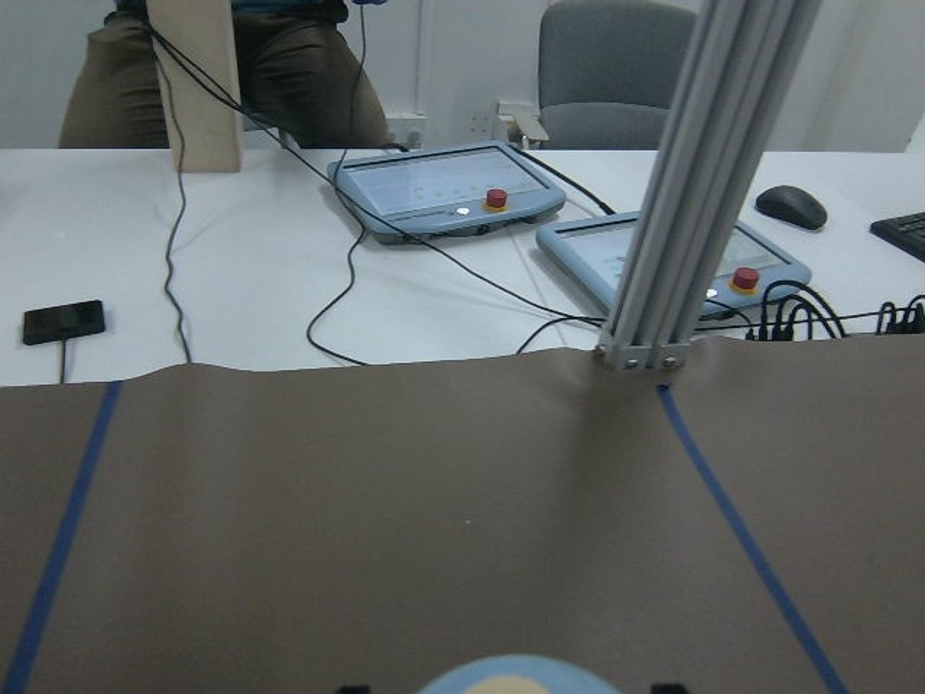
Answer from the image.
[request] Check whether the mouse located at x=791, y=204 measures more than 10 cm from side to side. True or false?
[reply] False
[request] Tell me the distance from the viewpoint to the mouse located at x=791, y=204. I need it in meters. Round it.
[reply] 1.00 m
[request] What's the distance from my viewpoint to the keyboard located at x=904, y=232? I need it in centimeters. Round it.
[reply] 98 cm
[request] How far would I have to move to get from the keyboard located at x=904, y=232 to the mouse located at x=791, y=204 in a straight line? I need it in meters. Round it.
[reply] 0.16 m
